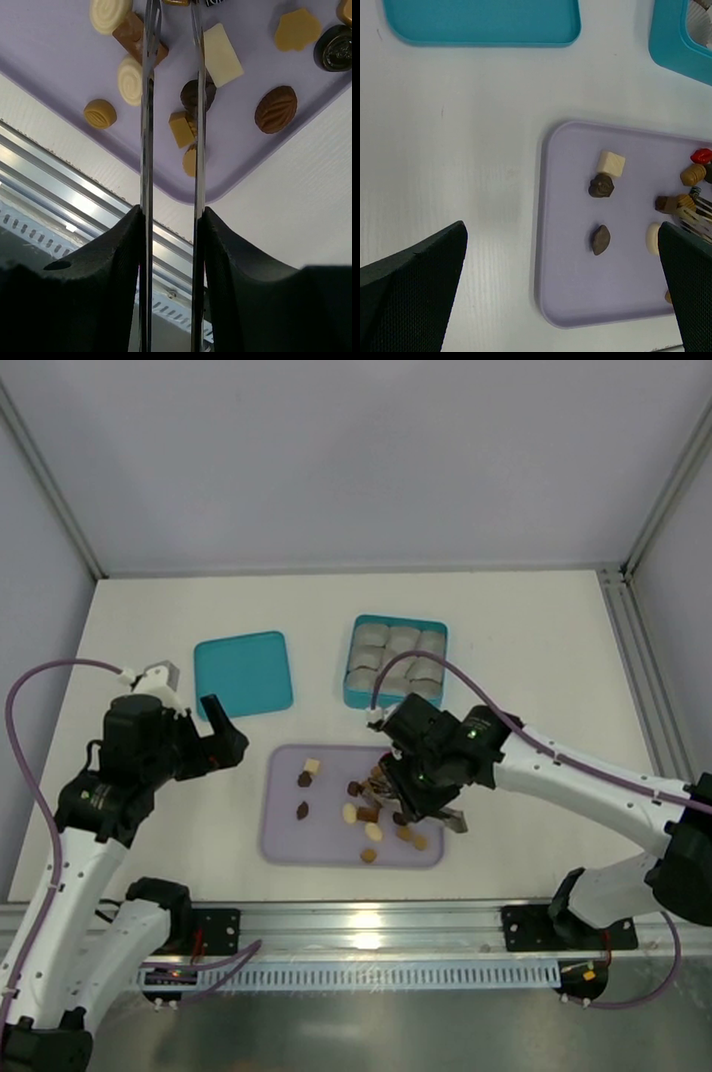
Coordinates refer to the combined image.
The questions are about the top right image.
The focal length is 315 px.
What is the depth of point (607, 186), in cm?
33.7
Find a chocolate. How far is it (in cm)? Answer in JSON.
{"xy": [692, 174], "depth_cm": 38.6}
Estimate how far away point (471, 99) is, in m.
0.30
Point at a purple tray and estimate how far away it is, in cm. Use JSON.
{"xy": [569, 270], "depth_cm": 33.8}
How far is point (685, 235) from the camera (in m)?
0.12
